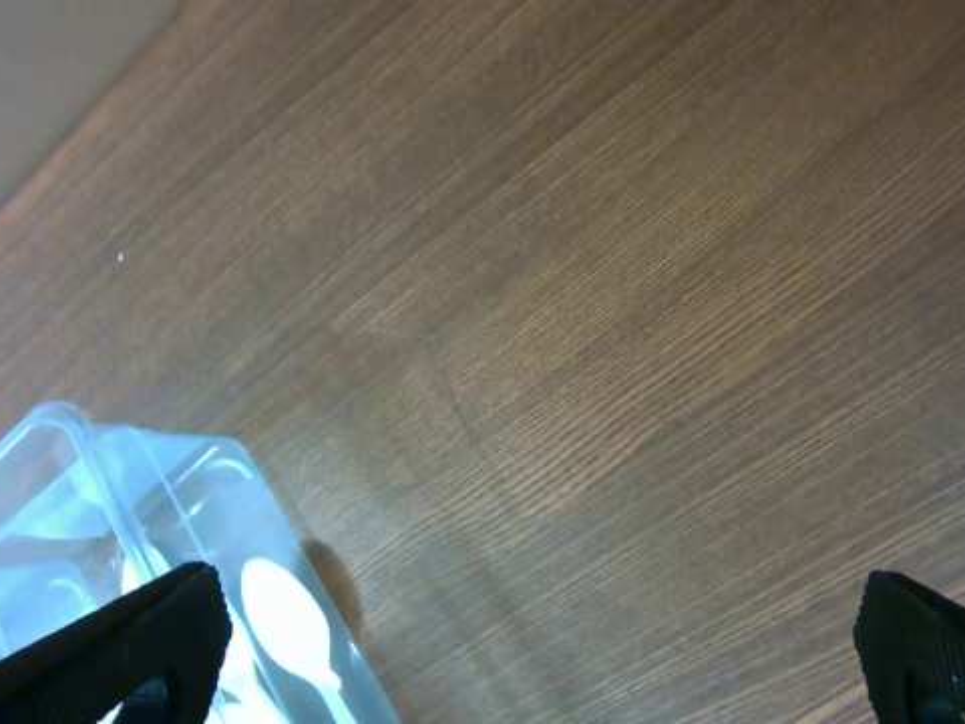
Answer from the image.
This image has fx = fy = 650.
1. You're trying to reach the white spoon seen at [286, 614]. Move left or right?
left
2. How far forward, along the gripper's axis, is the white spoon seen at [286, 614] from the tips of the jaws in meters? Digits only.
0.158
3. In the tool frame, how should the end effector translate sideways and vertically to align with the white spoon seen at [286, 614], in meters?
0.122 to the left, then 0.167 down
